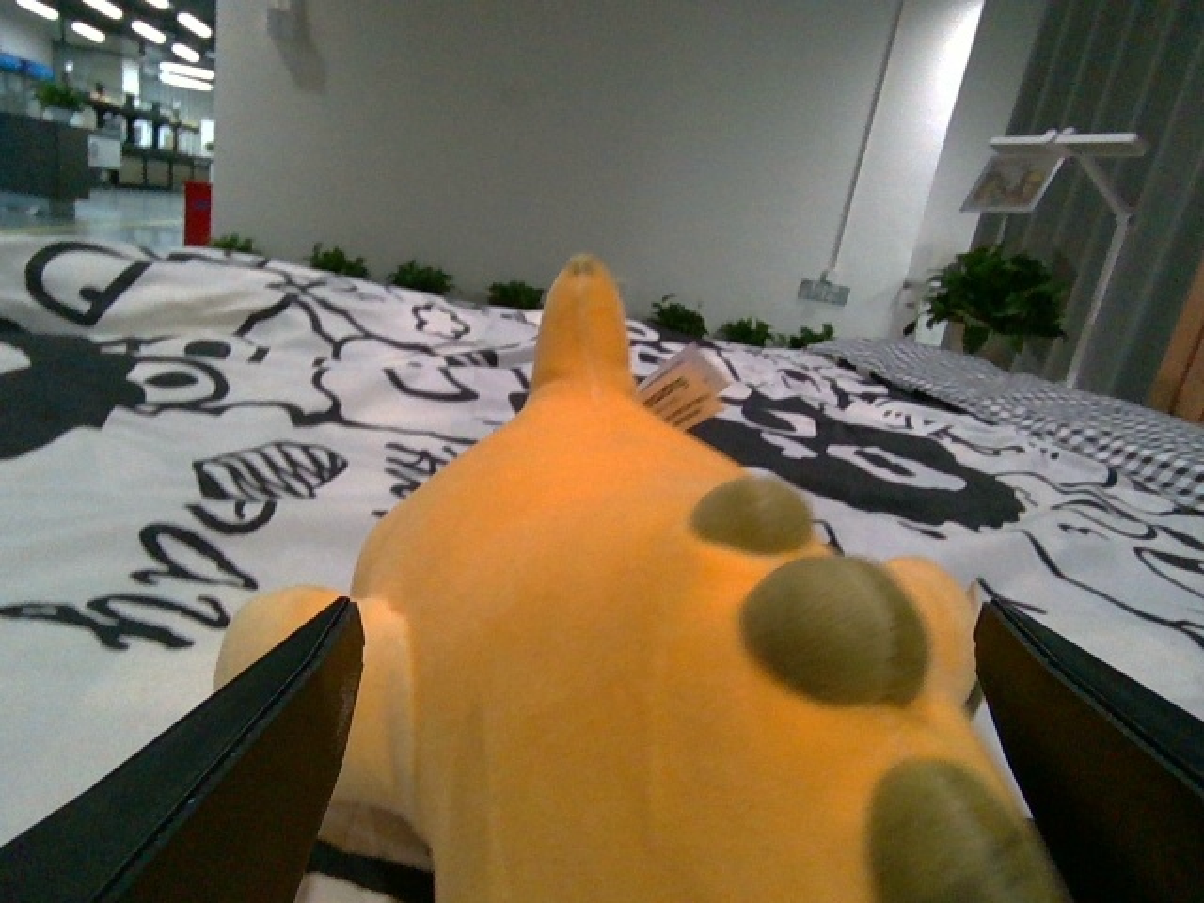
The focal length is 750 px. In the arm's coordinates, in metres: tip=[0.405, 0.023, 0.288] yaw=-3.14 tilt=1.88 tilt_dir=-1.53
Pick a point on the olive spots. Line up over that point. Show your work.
Olive spots: at (838, 631)
Where the gripper would land: (661, 626)
Error right in the image ≈ 0.017 m
Error up in the image ≈ -0.016 m
Image right, in the arm's axes = (cos(yaw), sin(yaw)) = (cos(-3.14), sin(-3.14)) = (-1.000, -0.002)
Image up, in the arm's axes = (-sin(yaw), cos(yaw)) = (0.002, -1.000)
Move = error right * image right + error up * image up = 0.017 * (-1.000, -0.002) + (-0.016) * (0.002, -1.000) = (-0.017, 0.016) m
Target = tip + move = (0.405, 0.023) + (-0.017, 0.016) = (0.388, 0.039) m
Distance to move = sqrt((-0.017)^2 + 0.016^2) = 0.023 m
Lined up already (within 0.02 m)? 0.023 >= 0.02, so no
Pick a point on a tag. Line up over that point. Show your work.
Tag: at (681, 384)
Where the gripper would land: (661, 626)
Error right in the image ≈ 0.017 m
Error up in the image ≈ 0.165 m
Image right, in the arm's axes = (cos(yaw), sin(yaw)) = (cos(-3.14), sin(-3.14)) = (-1.000, -0.002)
Image up, in the arm's axes = (-sin(yaw), cos(yaw)) = (0.002, -1.000)
Move = error right * image right + error up * image up = 0.017 * (-1.000, -0.002) + 0.165 * (0.002, -1.000) = (-0.017, -0.165) m
Target = tip + move = (0.405, 0.023) + (-0.017, -0.165) = (0.388, -0.142) m
Distance to move = sqrt((-0.017)^2 + (-0.165)^2) = 0.166 m
Lined up already (within 0.02 m)? 0.166 >= 0.02, so no
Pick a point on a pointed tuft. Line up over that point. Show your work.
Pointed tuft: at (584, 322)
Where the gripper would land: (661, 626)
Error right in the image ≈ -0.018 m
Error up in the image ≈ 0.149 m
Image right, in the arm's axes = (cos(yaw), sin(yaw)) = (cos(-3.14), sin(-3.14)) = (-1.000, -0.002)
Image up, in the arm's axes = (-sin(yaw), cos(yaw)) = (0.002, -1.000)
Move = error right * image right + error up * image up = -0.018 * (-1.000, -0.002) + 0.149 * (0.002, -1.000) = (0.018, -0.149) m
Target = tip + move = (0.405, 0.023) + (0.018, -0.149) = (0.423, -0.126) m
Distance to move = sqrt(0.018^2 + (-0.149)^2) = 0.150 m
Lined up already (within 0.02 m)? 0.150 >= 0.02, so no
